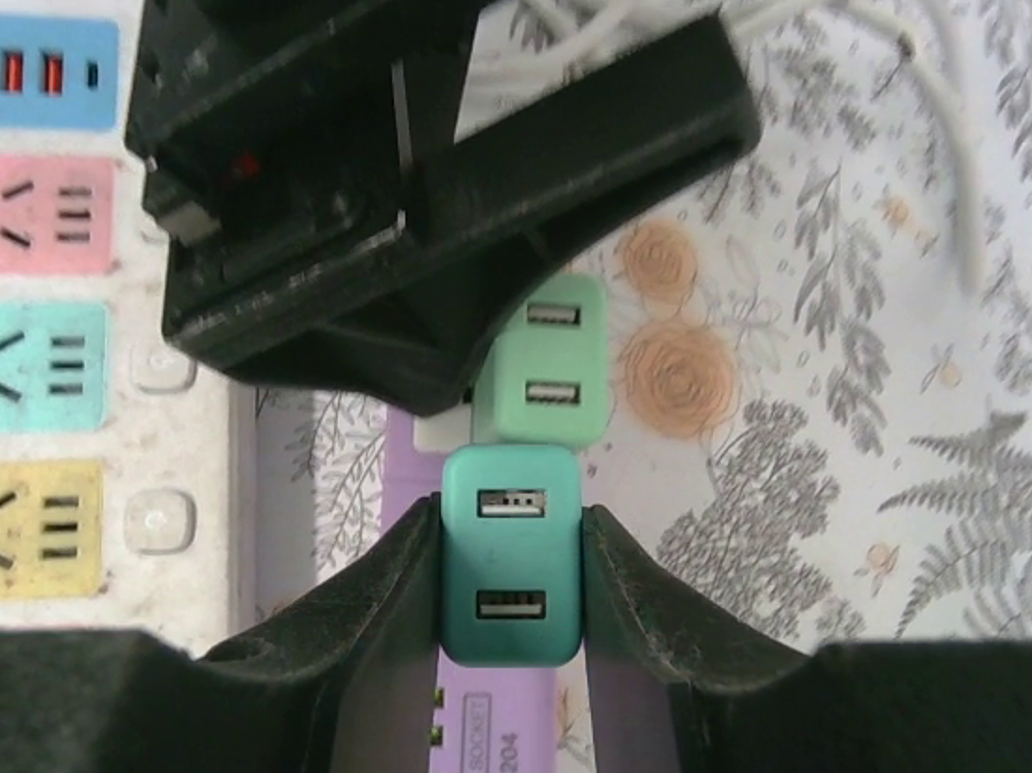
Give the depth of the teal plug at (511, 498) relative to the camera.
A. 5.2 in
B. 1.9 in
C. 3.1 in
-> A
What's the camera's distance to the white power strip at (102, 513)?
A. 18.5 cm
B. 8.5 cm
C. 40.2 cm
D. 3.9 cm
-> A
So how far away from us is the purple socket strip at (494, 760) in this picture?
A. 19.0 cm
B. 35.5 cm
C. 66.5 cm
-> A
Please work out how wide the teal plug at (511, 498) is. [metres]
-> 0.020 m
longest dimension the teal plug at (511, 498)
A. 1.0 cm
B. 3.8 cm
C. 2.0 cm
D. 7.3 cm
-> B
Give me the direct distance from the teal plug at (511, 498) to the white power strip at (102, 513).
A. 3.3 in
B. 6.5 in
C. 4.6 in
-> C
